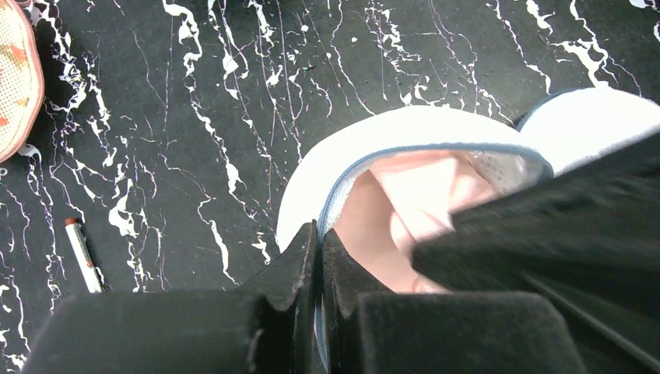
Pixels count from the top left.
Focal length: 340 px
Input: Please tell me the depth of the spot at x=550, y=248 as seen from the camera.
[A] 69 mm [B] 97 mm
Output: [A] 69 mm
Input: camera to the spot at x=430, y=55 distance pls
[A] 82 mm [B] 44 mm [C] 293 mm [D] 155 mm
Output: [C] 293 mm
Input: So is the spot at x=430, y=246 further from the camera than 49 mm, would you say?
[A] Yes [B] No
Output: [A] Yes
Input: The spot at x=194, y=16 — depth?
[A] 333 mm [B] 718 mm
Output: [A] 333 mm
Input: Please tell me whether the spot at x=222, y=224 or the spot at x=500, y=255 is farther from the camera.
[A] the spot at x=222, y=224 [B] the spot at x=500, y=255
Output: [A] the spot at x=222, y=224
